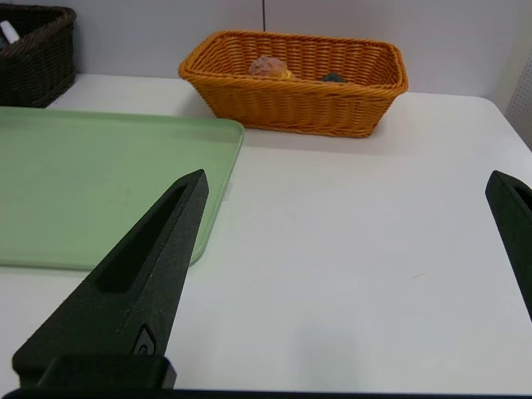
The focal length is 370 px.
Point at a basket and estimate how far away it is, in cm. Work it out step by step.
Pixel: (302, 104)
Opposite edges: (179, 74), (403, 92)
Apparent span = √((403 - 179)² + (92 - 74)²) = 225 px
Real span ≈ 27.2 cm
Distance from the camera = focal length · real span / apparent span = 370 · 27.2 / 225 = 44.7 cm
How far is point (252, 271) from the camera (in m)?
0.325
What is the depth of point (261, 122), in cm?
51.0
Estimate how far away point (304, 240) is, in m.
0.357
